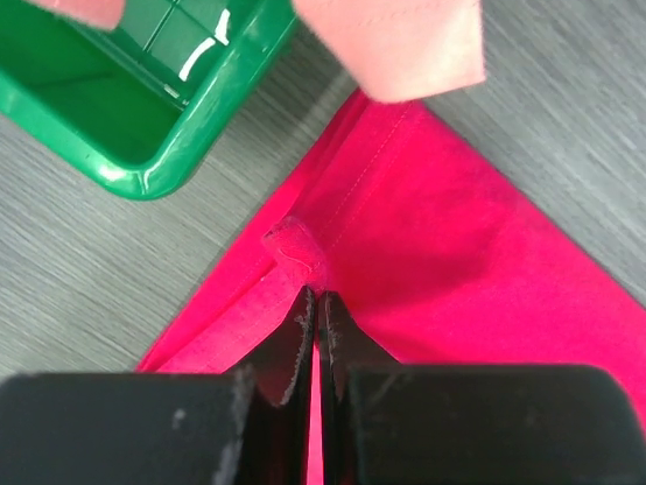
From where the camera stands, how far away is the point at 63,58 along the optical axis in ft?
0.509

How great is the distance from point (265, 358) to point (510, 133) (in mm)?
146

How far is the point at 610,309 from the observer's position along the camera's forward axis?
208 mm

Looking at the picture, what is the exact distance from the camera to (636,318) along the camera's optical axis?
210 mm

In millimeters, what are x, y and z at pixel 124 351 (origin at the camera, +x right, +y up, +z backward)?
(-103, -57, -237)

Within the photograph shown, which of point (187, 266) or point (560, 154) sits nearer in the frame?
point (560, 154)

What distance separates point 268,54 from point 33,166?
14.1cm

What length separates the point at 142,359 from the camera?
9.35 inches

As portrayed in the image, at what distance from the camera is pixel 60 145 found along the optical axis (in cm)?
13.4

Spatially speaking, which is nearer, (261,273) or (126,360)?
(261,273)

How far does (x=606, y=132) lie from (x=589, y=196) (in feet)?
0.089

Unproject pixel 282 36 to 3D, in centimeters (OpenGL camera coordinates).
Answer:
(-1.1, 5.4, -12.1)

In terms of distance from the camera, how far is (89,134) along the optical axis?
5.29 inches

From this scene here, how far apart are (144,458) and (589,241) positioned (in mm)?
214

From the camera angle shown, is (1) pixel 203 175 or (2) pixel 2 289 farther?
(2) pixel 2 289

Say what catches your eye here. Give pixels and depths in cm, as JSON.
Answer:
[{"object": "salmon-pink t-shirt", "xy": [404, 21], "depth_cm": 10.5}, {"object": "green tray", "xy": [142, 150], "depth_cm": 14.5}]

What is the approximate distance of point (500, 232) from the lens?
197 millimetres

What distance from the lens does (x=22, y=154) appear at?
20.2 centimetres
